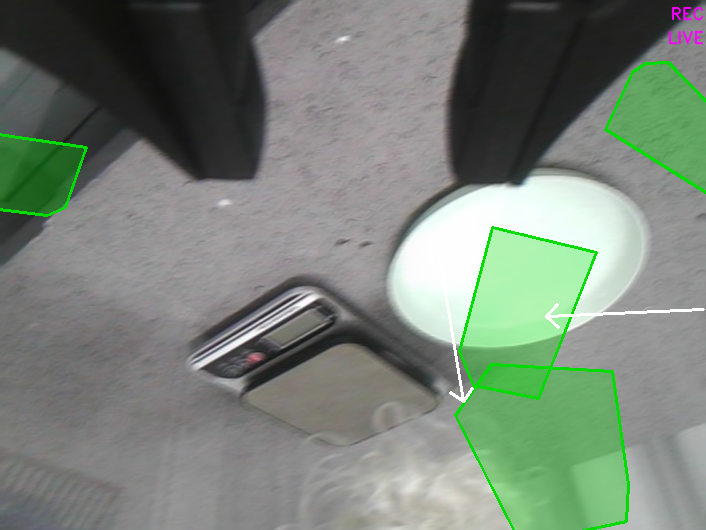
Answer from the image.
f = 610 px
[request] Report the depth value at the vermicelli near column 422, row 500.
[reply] 372mm
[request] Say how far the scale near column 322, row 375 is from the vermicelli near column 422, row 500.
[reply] 160mm
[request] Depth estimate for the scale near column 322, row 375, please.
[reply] 507mm
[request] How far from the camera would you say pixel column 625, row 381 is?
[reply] 610mm
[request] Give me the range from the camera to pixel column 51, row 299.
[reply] 477mm
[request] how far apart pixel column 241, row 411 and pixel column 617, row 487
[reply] 449mm
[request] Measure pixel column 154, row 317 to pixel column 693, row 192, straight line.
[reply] 412mm
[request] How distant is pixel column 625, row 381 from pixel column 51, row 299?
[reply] 528mm
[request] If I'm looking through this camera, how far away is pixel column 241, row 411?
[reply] 620mm
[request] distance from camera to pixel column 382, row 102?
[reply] 362mm
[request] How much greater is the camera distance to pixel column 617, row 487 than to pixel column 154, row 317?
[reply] 216mm
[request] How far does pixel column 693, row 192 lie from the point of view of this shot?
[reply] 424mm
